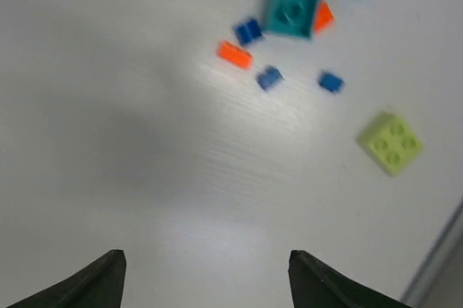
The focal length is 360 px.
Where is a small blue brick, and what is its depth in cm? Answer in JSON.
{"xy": [329, 80], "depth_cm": 27.5}
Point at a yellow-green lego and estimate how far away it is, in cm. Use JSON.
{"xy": [388, 140], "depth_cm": 28.3}
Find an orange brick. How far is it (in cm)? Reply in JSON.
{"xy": [229, 51], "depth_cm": 26.2}
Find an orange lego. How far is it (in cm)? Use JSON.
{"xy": [326, 18], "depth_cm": 26.1}
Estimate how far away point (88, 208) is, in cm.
29.8
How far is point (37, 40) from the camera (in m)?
0.251
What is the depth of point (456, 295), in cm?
37.8
